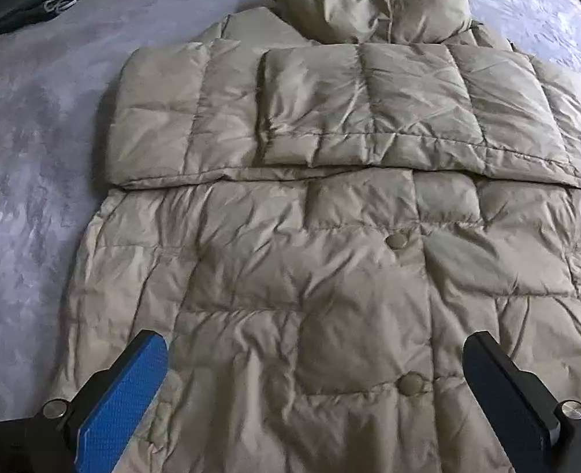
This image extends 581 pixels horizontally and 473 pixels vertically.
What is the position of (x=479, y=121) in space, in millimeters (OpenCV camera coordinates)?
(175, -108, 288)

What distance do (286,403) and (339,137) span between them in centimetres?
21.5

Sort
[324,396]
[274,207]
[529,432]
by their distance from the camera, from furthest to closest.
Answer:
[274,207]
[324,396]
[529,432]

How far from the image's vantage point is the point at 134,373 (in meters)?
0.09

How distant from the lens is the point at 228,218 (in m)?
0.29

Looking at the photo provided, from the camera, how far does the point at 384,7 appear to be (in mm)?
350

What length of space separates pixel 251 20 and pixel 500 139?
11.96 inches

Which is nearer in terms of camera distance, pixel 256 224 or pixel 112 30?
pixel 256 224

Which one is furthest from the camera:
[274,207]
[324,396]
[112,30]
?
[112,30]

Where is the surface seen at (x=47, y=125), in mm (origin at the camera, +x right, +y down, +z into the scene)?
(-332, -148, 388)

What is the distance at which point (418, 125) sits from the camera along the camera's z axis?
0.29m

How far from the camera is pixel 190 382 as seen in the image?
0.783 ft

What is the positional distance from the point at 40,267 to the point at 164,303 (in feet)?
0.62

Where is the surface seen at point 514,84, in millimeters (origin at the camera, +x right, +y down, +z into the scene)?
(232, -160, 297)

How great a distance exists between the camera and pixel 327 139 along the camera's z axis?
11.78 inches

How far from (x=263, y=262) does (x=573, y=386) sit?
26.8 centimetres

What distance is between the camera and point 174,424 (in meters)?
0.23

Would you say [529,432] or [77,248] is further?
[77,248]

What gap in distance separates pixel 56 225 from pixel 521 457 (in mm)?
430

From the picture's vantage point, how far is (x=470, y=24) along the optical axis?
34.8 centimetres

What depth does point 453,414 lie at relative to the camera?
200 mm

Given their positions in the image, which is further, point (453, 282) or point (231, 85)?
point (231, 85)

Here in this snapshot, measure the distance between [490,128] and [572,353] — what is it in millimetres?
213
